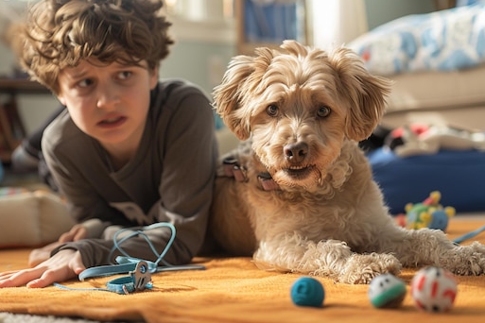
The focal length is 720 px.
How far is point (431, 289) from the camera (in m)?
1.294
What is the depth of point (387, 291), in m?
1.337
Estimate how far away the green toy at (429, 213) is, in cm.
248.8
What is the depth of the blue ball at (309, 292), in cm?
138.6
